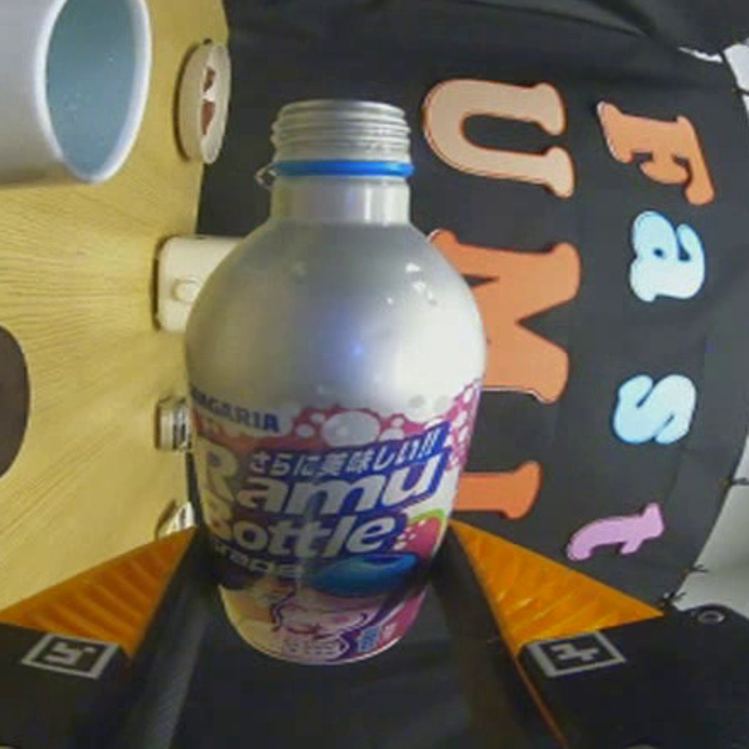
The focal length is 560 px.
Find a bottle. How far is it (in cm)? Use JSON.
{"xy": [336, 331], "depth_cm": 9.2}
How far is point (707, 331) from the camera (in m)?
0.830
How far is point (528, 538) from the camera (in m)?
0.870
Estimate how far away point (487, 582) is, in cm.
10.5
